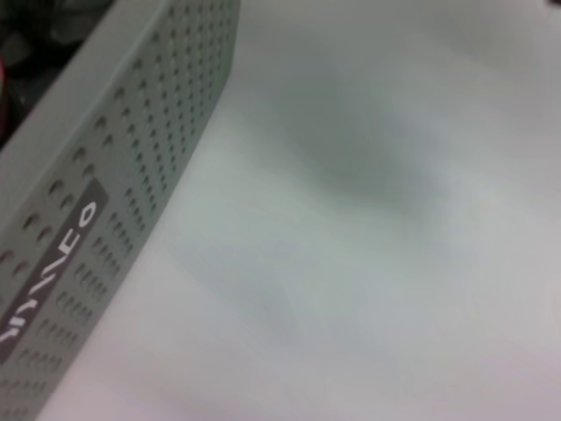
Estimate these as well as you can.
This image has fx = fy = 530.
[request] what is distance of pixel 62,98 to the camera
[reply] Approximately 11.4 centimeters.
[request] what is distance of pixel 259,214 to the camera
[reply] Approximately 27.4 centimeters.
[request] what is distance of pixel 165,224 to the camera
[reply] Approximately 26.6 centimeters.
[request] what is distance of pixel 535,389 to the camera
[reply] Approximately 26.4 centimeters.
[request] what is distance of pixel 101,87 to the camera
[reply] Approximately 11.6 centimeters.
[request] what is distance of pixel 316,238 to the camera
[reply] Approximately 27.4 centimeters.
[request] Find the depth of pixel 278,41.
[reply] Approximately 30.8 centimeters.
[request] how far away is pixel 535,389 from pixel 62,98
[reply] Approximately 25.4 centimeters.
